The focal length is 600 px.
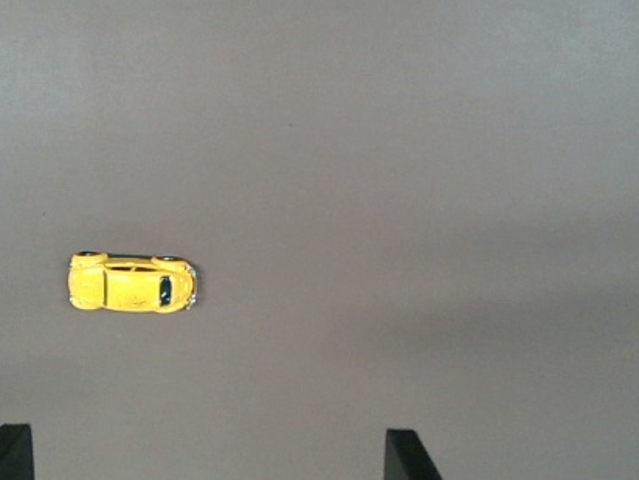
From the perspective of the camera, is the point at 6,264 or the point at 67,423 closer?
the point at 6,264

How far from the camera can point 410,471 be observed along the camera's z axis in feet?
0.42

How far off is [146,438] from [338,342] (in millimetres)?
198

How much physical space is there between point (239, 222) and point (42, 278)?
0.596 feet

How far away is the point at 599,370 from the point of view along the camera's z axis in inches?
22.10

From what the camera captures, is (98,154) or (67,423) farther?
(67,423)

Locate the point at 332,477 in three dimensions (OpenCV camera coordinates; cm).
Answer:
(1.1, 21.8, 56.2)

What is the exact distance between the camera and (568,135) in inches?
20.40

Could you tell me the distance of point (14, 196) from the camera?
1.606 feet

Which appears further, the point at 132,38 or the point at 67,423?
the point at 67,423

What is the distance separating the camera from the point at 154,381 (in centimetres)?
53.2

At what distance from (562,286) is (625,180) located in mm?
102

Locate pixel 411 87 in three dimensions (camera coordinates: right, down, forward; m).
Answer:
(0.074, -0.125, 0.500)

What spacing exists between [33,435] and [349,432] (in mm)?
292

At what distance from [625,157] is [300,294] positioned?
295 mm

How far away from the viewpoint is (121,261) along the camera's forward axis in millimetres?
493

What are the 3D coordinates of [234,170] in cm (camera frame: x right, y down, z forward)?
(-7.2, -5.9, 50.1)

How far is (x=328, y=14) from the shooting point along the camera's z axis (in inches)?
19.00

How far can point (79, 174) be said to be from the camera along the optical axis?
491 mm

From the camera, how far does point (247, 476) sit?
556 mm

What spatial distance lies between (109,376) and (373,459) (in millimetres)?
252
